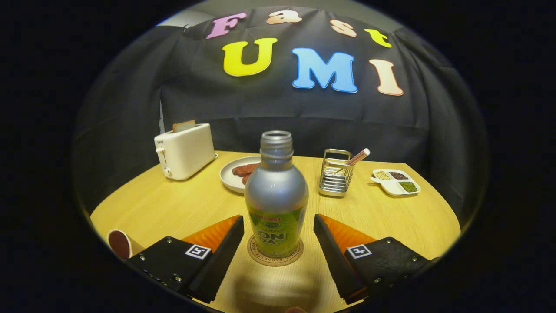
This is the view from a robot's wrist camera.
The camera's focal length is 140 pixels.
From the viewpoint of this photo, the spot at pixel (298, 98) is 59.1cm away.
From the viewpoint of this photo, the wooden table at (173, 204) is 27.5cm away.
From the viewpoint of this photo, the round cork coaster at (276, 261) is 15.5cm away.
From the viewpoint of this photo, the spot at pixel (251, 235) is 21.1cm away.
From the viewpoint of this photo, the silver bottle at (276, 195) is 10.6cm away.
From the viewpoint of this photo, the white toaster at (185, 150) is 37.3cm away.
